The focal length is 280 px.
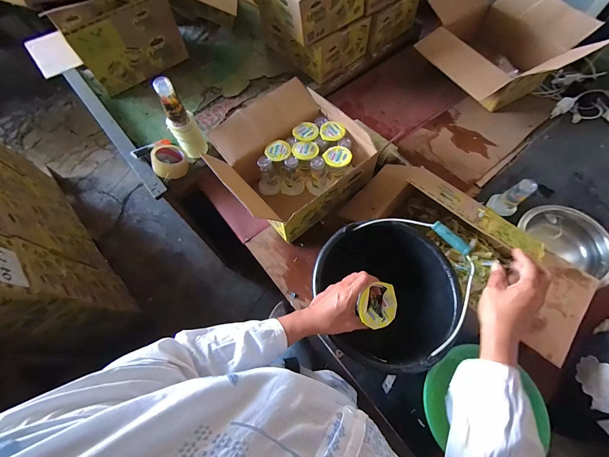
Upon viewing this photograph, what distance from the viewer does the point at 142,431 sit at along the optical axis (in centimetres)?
18.4

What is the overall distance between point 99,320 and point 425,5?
1683 millimetres

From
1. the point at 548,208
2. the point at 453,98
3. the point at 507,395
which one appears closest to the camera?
the point at 507,395

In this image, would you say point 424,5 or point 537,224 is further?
point 424,5

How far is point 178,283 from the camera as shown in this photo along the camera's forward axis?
4.672 feet

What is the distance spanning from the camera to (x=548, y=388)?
2.070 ft

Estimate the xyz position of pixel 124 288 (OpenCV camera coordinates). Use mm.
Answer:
(-761, 254, 1164)

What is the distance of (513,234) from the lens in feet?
2.059

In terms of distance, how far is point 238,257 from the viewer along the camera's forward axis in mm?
1363

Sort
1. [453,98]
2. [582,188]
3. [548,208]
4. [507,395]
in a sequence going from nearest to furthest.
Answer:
[507,395]
[548,208]
[582,188]
[453,98]

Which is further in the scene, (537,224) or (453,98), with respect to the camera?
(453,98)

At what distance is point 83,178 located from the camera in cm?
165.9

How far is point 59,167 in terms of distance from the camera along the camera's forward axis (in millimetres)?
1757

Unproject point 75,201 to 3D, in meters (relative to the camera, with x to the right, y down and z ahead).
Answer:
(-1.299, -0.156, 1.569)

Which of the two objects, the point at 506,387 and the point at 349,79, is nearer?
the point at 506,387

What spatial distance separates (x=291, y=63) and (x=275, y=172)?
51.5 centimetres

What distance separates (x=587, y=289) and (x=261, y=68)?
1194 mm

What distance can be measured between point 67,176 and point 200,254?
3.519ft

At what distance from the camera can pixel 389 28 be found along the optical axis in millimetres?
985

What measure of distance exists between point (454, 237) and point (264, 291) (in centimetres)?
109.9

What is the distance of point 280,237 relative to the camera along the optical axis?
79.4cm

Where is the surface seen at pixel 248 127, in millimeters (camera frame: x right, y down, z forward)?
(-153, -278, 758)

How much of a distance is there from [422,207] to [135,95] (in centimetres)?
110.1
